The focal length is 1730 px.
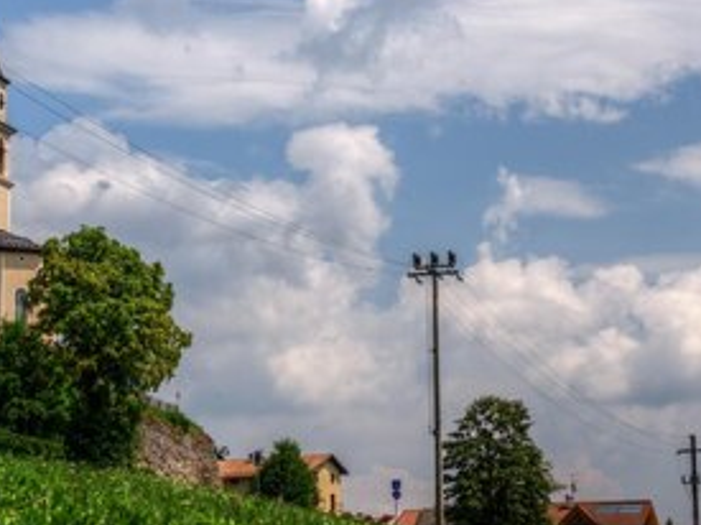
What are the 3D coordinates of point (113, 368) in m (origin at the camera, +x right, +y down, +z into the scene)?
(-9.06, 4.05, 65.81)

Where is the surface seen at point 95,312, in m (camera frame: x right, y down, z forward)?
(-9.71, 1.90, 65.51)

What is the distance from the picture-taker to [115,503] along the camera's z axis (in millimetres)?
21087

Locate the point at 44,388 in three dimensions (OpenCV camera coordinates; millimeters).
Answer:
(-11898, 4918, 66813)

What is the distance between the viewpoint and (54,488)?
21454mm

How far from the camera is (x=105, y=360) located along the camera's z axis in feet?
215

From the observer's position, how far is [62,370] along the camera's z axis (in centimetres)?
6555

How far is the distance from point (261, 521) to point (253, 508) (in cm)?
282

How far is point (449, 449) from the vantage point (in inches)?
2549

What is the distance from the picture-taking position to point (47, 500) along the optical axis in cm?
1987

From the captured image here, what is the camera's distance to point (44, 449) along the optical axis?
58.9m

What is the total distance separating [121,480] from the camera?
86.7 feet

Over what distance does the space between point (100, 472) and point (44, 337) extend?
40.0 meters

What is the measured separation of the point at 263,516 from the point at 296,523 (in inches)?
26.4

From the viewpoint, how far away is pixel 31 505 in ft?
63.6

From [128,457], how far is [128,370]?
3595mm

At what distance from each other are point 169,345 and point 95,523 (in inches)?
1888
